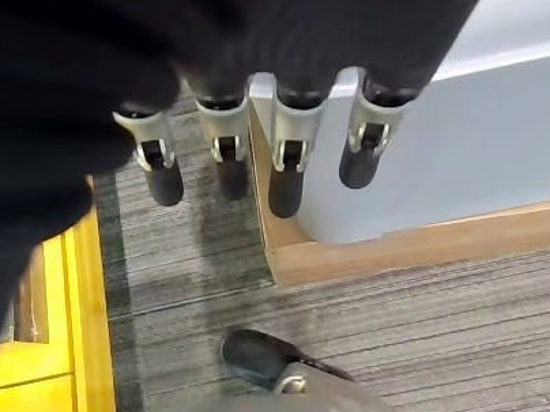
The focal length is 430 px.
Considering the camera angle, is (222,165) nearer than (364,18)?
No

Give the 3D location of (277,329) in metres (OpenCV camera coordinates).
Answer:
(0.004, 0.188, 0.630)

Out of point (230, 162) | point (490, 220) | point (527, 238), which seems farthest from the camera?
point (527, 238)

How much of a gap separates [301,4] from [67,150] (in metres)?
0.052

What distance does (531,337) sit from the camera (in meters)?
0.626

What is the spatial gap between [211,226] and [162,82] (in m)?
0.605

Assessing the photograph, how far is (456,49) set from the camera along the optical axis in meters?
0.229

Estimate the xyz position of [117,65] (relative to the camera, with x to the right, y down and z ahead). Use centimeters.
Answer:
(-2.6, -2.3, 7.2)

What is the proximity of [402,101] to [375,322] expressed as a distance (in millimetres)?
557

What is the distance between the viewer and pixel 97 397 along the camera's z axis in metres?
0.385

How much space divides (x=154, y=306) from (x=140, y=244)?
10.5 cm

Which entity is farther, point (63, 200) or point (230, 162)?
point (230, 162)

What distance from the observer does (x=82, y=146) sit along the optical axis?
67 mm

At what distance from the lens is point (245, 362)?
1.693ft

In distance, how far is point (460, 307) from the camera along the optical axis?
64.1cm

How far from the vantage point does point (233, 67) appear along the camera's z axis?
0.112 meters

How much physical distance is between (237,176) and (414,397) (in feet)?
1.758

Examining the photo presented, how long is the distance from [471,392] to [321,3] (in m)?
0.650

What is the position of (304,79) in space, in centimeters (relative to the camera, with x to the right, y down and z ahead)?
(0.7, -3.2, 11.4)

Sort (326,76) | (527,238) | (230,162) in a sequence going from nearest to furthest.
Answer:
1. (326,76)
2. (230,162)
3. (527,238)

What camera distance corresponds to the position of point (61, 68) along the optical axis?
6.3 cm

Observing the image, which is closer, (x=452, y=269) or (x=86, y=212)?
(x=86, y=212)

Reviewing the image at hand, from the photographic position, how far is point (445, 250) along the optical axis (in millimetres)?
591
